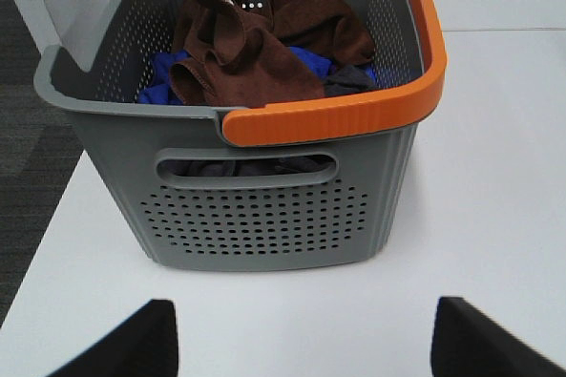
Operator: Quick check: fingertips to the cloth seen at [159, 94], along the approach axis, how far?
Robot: 36.6 cm
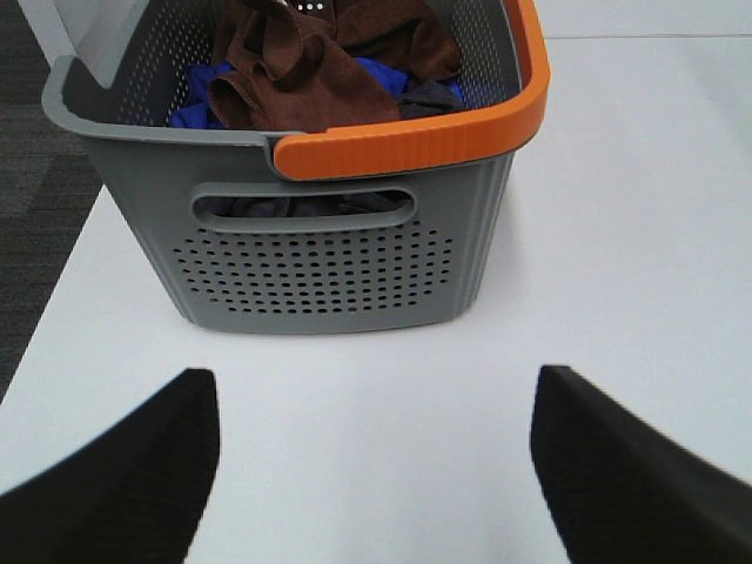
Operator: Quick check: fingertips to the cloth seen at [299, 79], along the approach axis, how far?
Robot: 34.5 cm
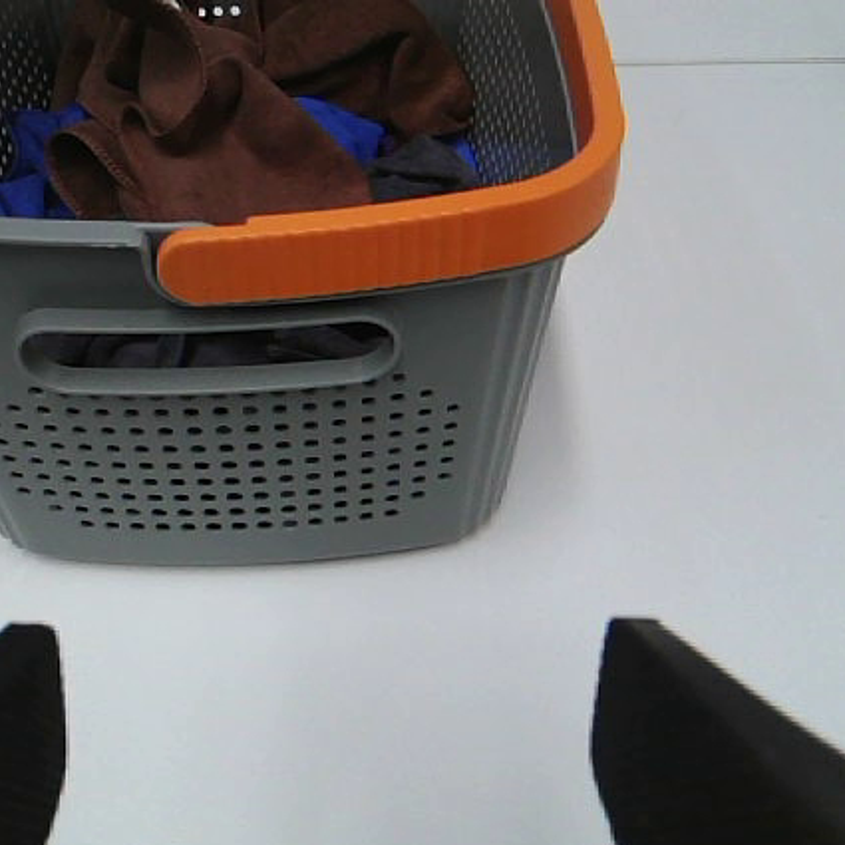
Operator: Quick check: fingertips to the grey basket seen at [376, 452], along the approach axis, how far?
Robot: 23.3 cm
